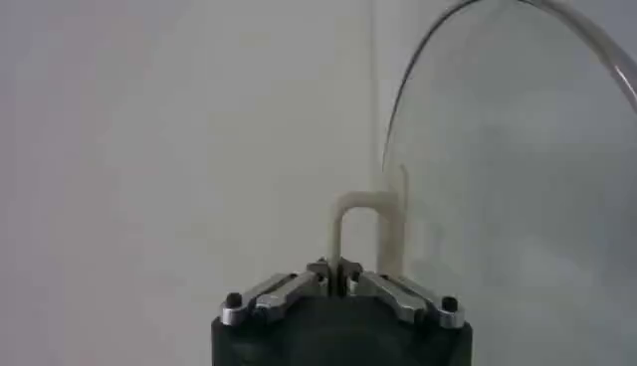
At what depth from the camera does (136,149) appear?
1.639 ft

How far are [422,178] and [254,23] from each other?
328 mm

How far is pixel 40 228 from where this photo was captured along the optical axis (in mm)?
512

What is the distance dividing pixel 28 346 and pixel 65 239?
204 mm

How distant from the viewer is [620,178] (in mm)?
156

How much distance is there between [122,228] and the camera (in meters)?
0.52

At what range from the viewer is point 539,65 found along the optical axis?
0.635 feet

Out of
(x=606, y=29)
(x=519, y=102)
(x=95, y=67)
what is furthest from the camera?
(x=95, y=67)

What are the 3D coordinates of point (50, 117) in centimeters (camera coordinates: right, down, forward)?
(-39.2, -9.7, 48.0)

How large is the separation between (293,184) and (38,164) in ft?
1.27

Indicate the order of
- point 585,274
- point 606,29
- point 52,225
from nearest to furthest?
point 606,29 < point 585,274 < point 52,225

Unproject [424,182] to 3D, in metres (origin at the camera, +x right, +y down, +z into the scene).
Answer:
(0.120, -0.001, 0.364)

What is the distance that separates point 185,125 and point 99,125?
0.13 m

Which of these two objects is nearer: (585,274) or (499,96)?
(585,274)

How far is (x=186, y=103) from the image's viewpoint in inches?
19.37

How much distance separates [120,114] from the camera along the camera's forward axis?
0.49m

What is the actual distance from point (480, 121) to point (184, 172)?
421 millimetres

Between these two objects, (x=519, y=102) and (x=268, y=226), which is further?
(x=268, y=226)

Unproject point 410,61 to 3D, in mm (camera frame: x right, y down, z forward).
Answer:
(106, -137, 367)

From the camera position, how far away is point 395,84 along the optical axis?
0.43m

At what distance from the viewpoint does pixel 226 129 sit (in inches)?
19.82

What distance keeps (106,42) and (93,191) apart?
224 mm
